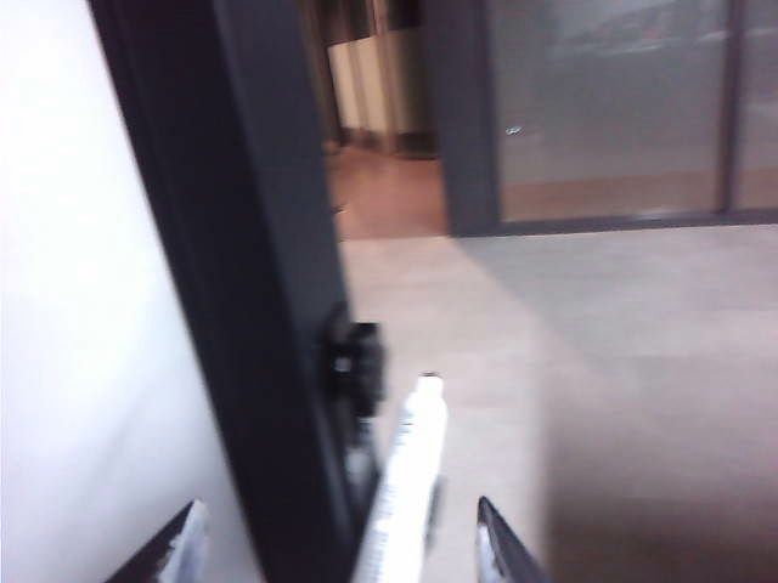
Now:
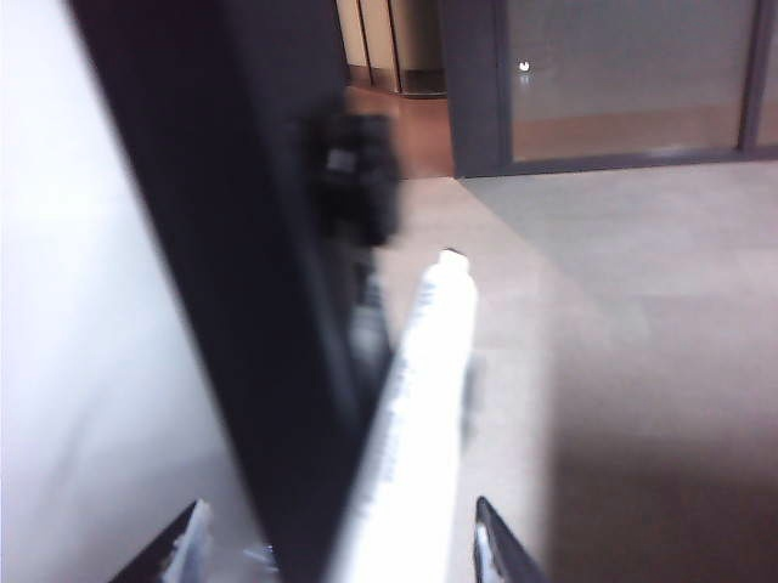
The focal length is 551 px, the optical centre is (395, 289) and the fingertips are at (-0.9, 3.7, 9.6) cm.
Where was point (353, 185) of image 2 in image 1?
[352, 380]
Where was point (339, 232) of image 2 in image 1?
[341, 400]
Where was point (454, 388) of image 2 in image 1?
[421, 511]
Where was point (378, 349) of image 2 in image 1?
[367, 468]
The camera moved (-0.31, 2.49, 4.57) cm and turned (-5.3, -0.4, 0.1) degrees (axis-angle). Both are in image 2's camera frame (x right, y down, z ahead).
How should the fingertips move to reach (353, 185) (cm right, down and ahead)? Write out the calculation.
Same point in image 1: (352, 380)
Lens distortion: small
Corrected for the turn = (352, 380) rotated by (5.3, 0.4, -0.1) degrees = (356, 328)
Shift in y = 328 - 185 = 143 px
Pixels from centre = 328 - 289 = 39 px
Depth = (focal length * move down - pixels from centre * move ahead) / shift = (551 * 2.49 - 39 * 4.57) / 143 = (1371.99 - 178.23) / 143 = 1193.76 / 143 = 8.3 cm
Right of the camera = (x - centre x) * depth / focal length = (353 - 395) * 8.3 / 551 = -0.6 cm
Down from the camera = (y - centre y) * depth / focal length = (185 - 289) * 8.3 / 551 = -1.6 cm
From the fingertips = (right, down, depth) - fingertips = (-0.6, -1.6, 8.3) - (-0.9, 3.7, 9.6) = (0.3, -5.3, -1.3) cm
If I closed now, would that point be between the fingertips? no
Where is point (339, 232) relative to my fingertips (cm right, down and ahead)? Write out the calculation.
Same point in image 1: (341, 400)
Lens distortion: small
Corrected for the turn = (341, 400) rotated by (5.3, 0.4, -0.1) degrees = (346, 348)
Shift in y = 348 - 232 = 116 px
Pixels from centre = 348 - 289 = 59 px
Depth = (focal length * move down - pixels from centre * move ahead) / shift = (551 * 2.49 - 59 * 4.57) / 116 = (1371.99 - 269.63) / 116 = 1102.36 / 116 = 9.5 cm
Right of the camera = (x - centre x) * depth / focal length = (339 - 395) * 9.5 / 551 = -1.0 cm
Down from the camera = (y - centre y) * depth / focal length = (232 - 289) * 9.5 / 551 = -1.0 cm
From the fingertips = (right, down, depth) - fingertips = (-1.0, -1.0, 9.5) - (-0.9, 3.7, 9.6) = (-0.1, -4.7, -0.1) cm
If I closed now, would that point be between the fingertips? no
